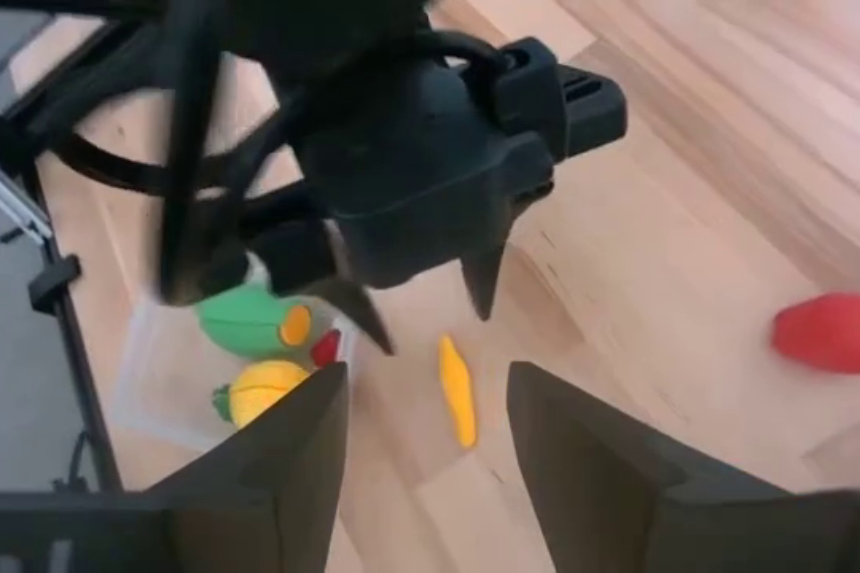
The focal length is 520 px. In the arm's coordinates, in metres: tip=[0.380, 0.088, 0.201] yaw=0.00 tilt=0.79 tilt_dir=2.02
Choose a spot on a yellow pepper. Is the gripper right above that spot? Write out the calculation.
Yellow pepper: at (456, 376)
Going straight down, the gripper lands at: (555, 434)
Error right in the image ~ -0.052 m
Error up in the image ~ 0.034 m
Image right, in the arm's axes = (cos(yaw), sin(yaw)) = (cos(0.00), sin(0.00)) = (1.000, 0.000)
Image up, in the arm's axes = (-sin(yaw), cos(yaw)) = (0.000, 1.000)
Move = error right * image right + error up * image up = -0.052 * (1.000, 0.000) + 0.034 * (0.000, 1.000) = (-0.052, 0.034) m
New position = tip + move = (0.380, 0.088) + (-0.052, 0.034) = (0.328, 0.122) m
Length of the move = sqrt((-0.052)**2 + 0.034**2) = 0.062 m
Lined up (within 0.02 m)? 0.062 >= 0.02, so no
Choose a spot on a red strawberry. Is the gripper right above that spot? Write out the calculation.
Red strawberry: at (830, 331)
Going straight down, the gripper lands at: (555, 434)
Error right in the image ~ 0.130 m
Error up in the image ~ 0.042 m
Image right, in the arm's axes = (cos(yaw), sin(yaw)) = (cos(0.00), sin(0.00)) = (1.000, 0.000)
Image up, in the arm's axes = (-sin(yaw), cos(yaw)) = (0.000, 1.000)
Move = error right * image right + error up * image up = 0.130 * (1.000, 0.000) + 0.042 * (0.000, 1.000) = (0.130, 0.042) m
New position = tip + move = (0.380, 0.088) + (0.130, 0.042) = (0.510, 0.130) m
Length of the move = sqrt(0.130**2 + 0.042**2) = 0.137 m
Lined up (within 0.02 m)? 0.137 >= 0.02, so no
